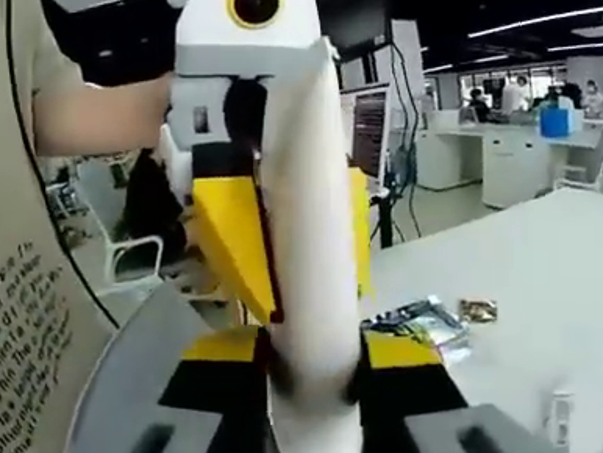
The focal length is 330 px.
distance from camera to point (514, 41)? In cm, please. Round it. Depth: 417 cm.
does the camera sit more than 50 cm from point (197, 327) no
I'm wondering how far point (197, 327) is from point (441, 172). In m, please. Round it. My estimate is 3.89 m.
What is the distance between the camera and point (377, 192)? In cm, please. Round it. Looks like 71 cm.
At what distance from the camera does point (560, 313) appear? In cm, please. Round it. 39 cm, roughly.
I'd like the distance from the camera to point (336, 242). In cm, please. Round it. Around 9 cm.
